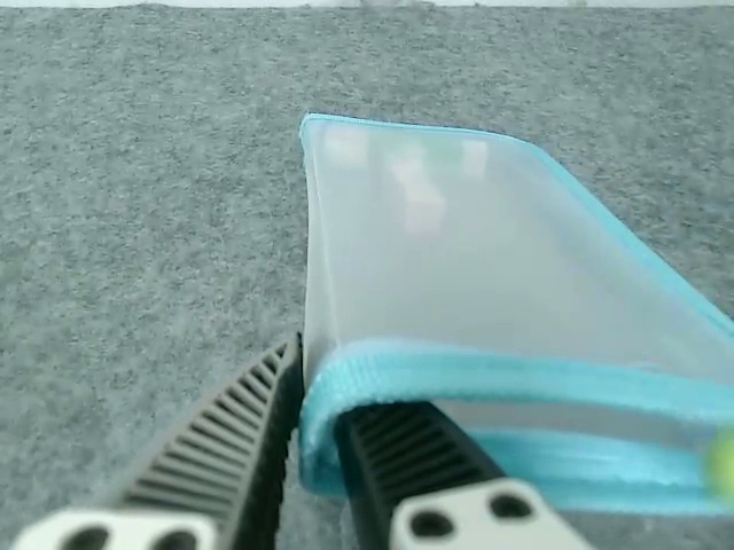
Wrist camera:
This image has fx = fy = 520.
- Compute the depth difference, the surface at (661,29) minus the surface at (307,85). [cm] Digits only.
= 5.8
